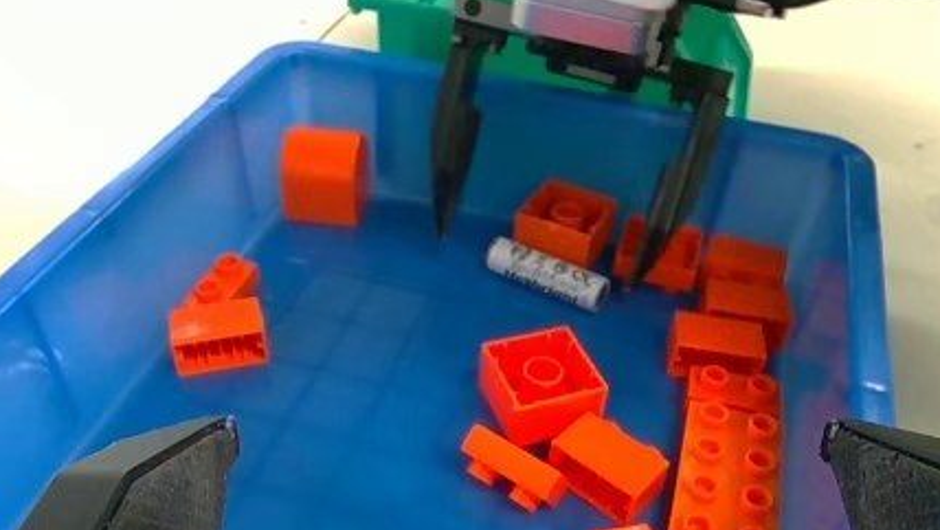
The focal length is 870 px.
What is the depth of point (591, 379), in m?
0.266
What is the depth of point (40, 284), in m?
0.235
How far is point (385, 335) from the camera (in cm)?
31.3
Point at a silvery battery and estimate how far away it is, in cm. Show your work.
Pixel: (510, 258)
Opposite edges: (488, 250), (604, 296)
Size in pixels = √((604 − 488)² + (296 − 250)²) = 125 px
Real size ≈ 4.9 cm
Distance = focal length × real size / size in pixels = 870 × 4.9 / 125 = 34.1 cm
